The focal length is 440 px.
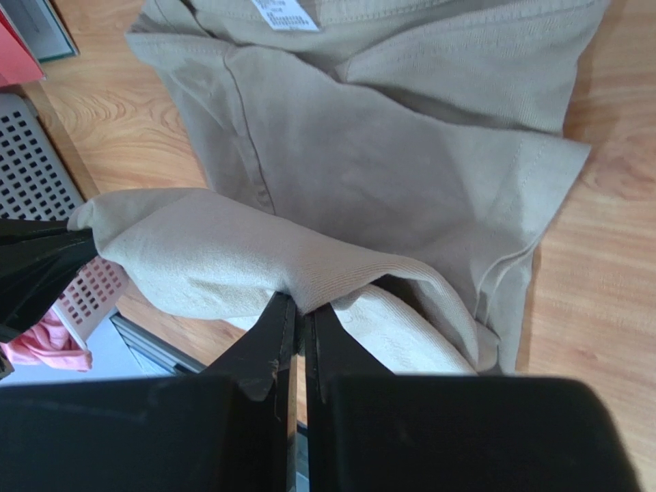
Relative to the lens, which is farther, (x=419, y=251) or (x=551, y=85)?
(x=419, y=251)

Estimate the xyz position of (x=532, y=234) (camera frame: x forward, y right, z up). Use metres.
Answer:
(0.200, 0.091, 0.005)

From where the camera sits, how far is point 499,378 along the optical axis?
3.5 cm

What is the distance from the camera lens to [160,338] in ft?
2.277

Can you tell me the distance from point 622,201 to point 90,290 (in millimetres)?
559

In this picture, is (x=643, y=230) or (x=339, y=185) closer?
(x=643, y=230)

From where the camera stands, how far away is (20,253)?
8.31 inches

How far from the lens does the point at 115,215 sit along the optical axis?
0.797ft

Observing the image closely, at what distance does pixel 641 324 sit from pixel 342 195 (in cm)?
15.6

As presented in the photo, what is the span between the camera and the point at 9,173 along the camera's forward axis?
44.6 cm

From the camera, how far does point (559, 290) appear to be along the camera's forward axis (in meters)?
0.214

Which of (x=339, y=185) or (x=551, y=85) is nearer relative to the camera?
(x=551, y=85)

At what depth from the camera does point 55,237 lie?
0.759 feet

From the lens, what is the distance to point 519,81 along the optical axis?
0.169m

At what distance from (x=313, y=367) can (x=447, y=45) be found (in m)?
0.148

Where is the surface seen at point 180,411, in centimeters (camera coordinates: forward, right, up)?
(3.2, -1.1, -1.2)

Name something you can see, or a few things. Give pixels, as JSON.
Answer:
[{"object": "small white label", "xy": [286, 14]}]

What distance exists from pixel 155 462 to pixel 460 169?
196 mm
